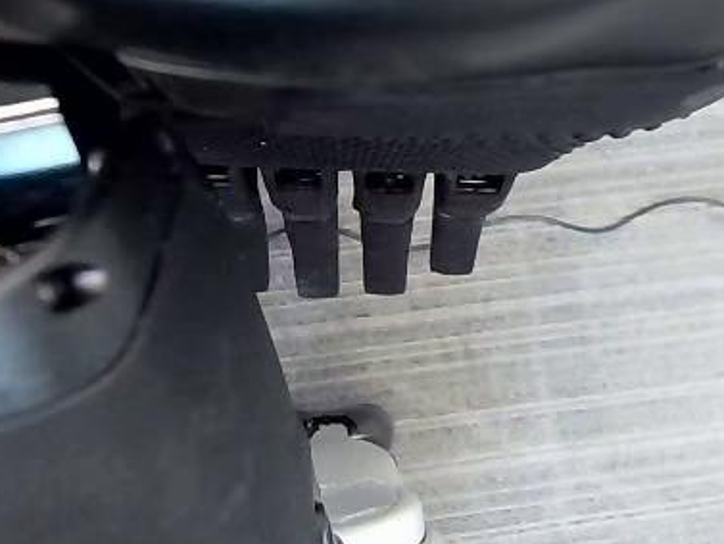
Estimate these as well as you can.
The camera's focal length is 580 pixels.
the point at (100, 389) camera depth:
5.6 cm
the point at (106, 277) depth:
5.6 cm
the point at (392, 68) depth value:
6.0 cm
the point at (699, 437) / the point at (106, 277) distance:
73.8 cm
distance the point at (100, 389) to the point at (392, 68):
4.3 cm
depth reading for the point at (342, 406):
63.0 cm
the point at (532, 239) range from camera:
64.6 cm
lens-to-point at (699, 437) distance:
64.9 cm
